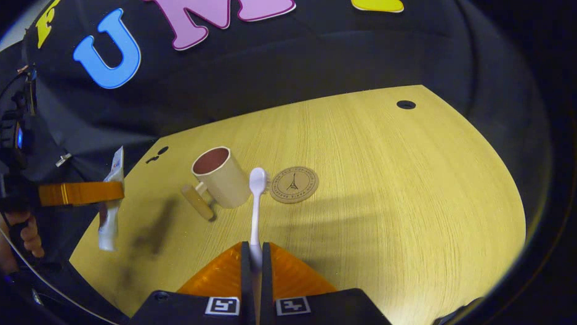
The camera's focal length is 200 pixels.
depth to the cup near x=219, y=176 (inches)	11.5
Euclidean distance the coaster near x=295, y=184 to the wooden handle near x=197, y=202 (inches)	6.6
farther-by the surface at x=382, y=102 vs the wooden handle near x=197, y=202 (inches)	8.8
